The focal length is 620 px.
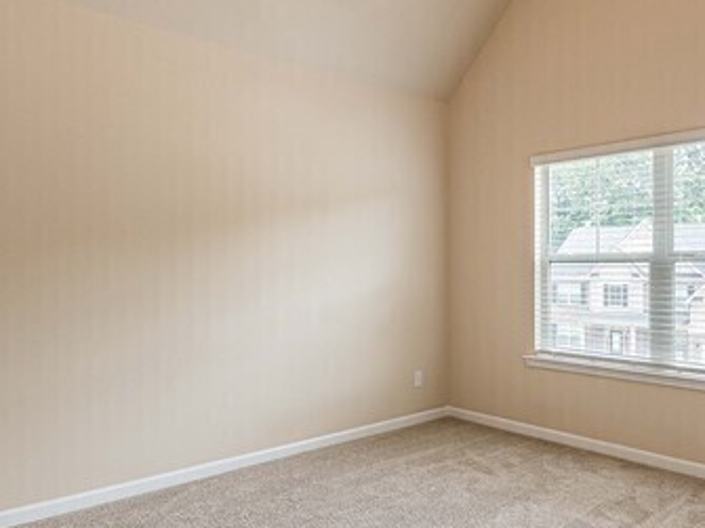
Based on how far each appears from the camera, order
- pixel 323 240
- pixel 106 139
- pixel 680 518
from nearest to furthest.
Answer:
1. pixel 680 518
2. pixel 106 139
3. pixel 323 240

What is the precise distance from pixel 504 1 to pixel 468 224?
65.0 inches

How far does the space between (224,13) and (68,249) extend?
1572 mm

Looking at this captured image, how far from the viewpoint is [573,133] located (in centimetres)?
406

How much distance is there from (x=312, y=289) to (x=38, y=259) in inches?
65.0

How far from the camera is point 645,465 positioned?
3.61m

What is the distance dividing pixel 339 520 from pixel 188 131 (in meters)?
2.29

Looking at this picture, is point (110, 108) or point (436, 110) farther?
point (436, 110)

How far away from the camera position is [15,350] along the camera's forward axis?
3154 millimetres

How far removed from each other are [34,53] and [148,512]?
234 cm

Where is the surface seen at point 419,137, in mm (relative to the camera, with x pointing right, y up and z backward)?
(539, 981, -4806)

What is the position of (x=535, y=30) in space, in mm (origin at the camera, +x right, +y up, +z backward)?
(1301, 1645, -4294)

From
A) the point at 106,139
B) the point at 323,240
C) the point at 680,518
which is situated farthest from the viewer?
the point at 323,240

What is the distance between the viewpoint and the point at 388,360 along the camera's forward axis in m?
4.65

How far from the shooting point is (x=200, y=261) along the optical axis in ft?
12.3

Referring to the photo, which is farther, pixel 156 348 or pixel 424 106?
pixel 424 106

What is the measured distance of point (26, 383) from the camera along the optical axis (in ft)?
10.4

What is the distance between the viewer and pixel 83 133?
3.34 meters

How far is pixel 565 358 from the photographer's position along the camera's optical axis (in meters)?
4.15

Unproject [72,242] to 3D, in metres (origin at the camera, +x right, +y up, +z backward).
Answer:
(-1.41, 0.11, -3.32)

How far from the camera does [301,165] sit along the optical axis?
4161 millimetres

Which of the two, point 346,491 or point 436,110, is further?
point 436,110

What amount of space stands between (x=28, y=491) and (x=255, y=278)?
1.62 m
